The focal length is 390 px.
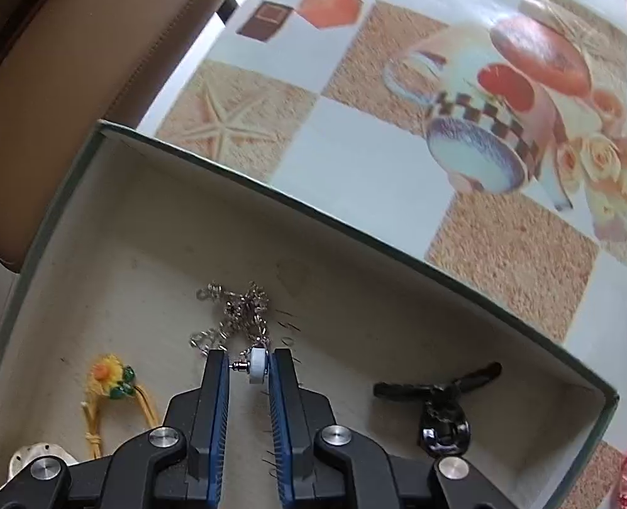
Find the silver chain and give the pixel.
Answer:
(237, 311)

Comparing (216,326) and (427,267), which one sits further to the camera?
(216,326)

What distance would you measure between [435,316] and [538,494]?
0.076 meters

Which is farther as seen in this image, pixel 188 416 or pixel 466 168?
pixel 466 168

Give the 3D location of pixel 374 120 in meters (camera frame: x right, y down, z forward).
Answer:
(0.026, -0.054, 0.150)

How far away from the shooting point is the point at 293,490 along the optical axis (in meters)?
0.063

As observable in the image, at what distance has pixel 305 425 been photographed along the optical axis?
0.081 m

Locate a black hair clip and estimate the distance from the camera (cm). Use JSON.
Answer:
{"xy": [441, 403], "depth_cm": 11.0}

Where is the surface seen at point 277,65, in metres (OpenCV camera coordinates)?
(-0.014, -0.086, 0.161)

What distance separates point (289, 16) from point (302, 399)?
0.557ft

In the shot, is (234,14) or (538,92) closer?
(538,92)

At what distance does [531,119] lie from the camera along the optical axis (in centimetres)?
13.9

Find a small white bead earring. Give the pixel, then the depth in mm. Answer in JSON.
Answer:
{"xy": [256, 366], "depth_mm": 124}

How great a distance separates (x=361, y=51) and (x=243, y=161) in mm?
74

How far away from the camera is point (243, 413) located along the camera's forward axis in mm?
135

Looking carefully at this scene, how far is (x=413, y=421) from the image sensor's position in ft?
0.411

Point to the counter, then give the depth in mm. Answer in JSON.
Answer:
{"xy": [350, 151], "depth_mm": 150}

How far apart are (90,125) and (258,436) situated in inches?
13.96

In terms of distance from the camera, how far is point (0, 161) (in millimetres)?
357

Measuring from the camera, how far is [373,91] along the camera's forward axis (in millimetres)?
152

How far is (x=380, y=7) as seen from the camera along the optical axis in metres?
0.158
